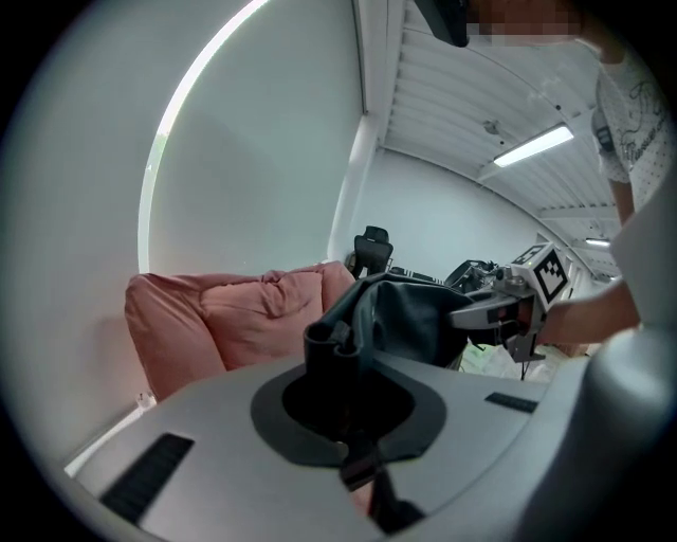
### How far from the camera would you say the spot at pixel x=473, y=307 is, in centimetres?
Depth: 15.8 centimetres.

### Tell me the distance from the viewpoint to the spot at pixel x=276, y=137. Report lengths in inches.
I'd estimate 19.6 inches.

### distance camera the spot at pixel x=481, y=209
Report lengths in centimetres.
Somewhere near 245.7 centimetres.

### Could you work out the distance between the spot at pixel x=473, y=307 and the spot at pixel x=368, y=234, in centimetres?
Close to 186.2 centimetres.

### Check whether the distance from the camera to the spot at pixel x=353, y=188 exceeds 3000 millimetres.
no

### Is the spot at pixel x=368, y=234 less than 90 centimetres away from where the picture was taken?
no

